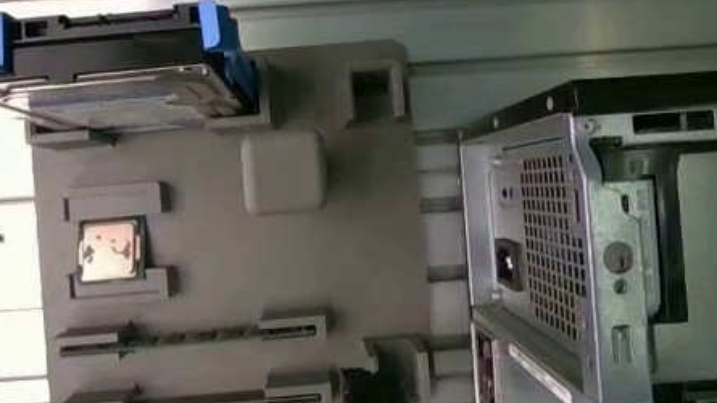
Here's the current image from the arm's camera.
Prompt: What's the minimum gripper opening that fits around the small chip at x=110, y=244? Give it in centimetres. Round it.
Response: 3 cm

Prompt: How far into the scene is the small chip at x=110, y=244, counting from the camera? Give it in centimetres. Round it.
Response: 35 cm

